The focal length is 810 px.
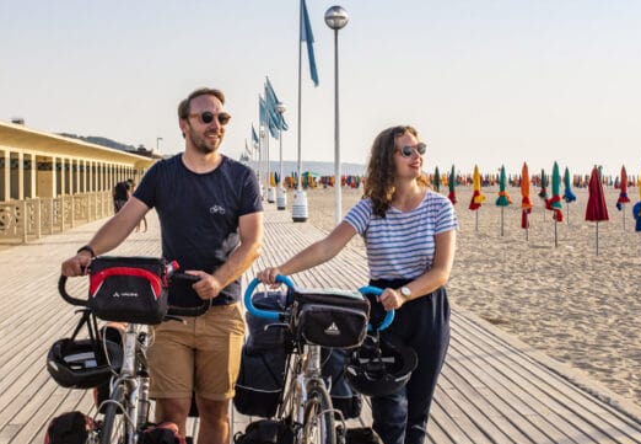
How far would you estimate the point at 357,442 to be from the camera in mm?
2957

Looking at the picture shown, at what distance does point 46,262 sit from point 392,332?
1256 cm

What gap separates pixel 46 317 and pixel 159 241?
10930 millimetres

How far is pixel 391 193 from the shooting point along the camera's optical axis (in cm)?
331

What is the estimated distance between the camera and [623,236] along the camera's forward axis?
2634 centimetres

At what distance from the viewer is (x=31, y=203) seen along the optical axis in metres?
20.6

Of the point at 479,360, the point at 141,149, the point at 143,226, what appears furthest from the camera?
the point at 141,149

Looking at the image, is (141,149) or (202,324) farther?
(141,149)

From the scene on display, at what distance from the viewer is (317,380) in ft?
9.45

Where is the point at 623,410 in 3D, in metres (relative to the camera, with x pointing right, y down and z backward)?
(1.98, 1.23, -5.32)

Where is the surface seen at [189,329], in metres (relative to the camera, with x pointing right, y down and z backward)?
(-0.52, 0.42, -3.17)

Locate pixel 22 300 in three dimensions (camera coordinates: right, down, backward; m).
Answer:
(-3.71, 0.98, -9.96)

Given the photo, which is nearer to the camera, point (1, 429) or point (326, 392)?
point (326, 392)

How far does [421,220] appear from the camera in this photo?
10.8 ft

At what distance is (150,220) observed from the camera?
29.9 metres

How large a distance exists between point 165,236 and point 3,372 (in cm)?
349

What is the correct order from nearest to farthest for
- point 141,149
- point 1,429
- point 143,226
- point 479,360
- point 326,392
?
1. point 326,392
2. point 1,429
3. point 479,360
4. point 143,226
5. point 141,149

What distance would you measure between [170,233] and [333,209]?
136ft

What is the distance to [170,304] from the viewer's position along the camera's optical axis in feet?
9.91

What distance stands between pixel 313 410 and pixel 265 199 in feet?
165

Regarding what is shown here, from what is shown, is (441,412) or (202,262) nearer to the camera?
(202,262)

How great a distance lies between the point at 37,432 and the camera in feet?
15.0

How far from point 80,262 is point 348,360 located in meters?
1.08
